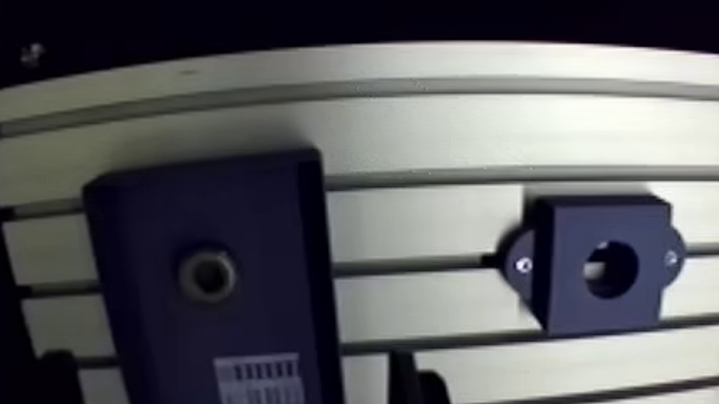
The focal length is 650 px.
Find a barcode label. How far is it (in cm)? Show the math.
Pixel: (260, 378)
Edge pixels: (218, 385), (300, 379)
Apparent size = √((300 − 218)² + (385 − 379)²) = 82 px
Real size ≈ 5.0 cm
Depth = focal length × real size ÷ apparent size = 650 × 5.0 ÷ 82 = 39.6 cm
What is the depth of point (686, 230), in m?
0.359
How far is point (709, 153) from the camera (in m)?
0.339
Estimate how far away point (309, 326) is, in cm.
36.8
